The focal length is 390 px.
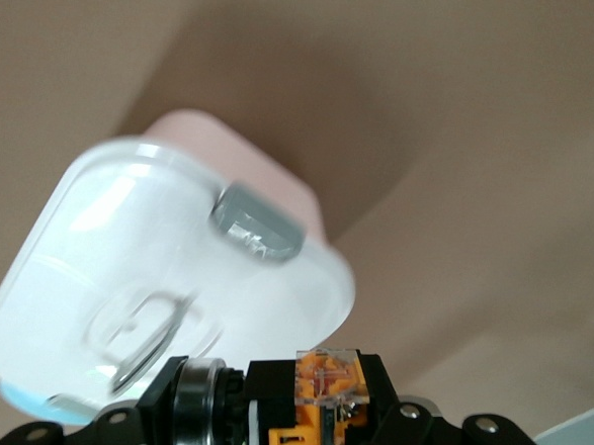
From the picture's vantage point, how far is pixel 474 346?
0.584m

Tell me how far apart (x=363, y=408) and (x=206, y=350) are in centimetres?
25.7

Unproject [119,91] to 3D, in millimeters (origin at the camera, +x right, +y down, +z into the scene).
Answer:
(-166, -123, 367)

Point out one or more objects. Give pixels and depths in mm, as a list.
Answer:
- orange switch (322, 403): 118 mm

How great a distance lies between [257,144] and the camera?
39.6 centimetres

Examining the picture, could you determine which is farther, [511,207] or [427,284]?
[427,284]

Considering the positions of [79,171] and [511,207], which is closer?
[79,171]

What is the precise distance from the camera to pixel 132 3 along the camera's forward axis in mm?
324

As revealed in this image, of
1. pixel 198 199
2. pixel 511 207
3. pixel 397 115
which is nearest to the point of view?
pixel 198 199

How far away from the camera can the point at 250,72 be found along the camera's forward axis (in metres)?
0.356

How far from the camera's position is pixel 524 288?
51.0 cm

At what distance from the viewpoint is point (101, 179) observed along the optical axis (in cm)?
25.0

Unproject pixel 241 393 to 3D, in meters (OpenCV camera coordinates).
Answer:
(-0.018, 0.055, 0.125)

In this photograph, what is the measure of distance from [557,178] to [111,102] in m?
0.461

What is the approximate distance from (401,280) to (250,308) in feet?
0.841

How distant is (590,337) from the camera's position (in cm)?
56.8

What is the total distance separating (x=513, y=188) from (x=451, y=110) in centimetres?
12.2

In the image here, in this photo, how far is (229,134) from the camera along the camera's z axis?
0.374 m
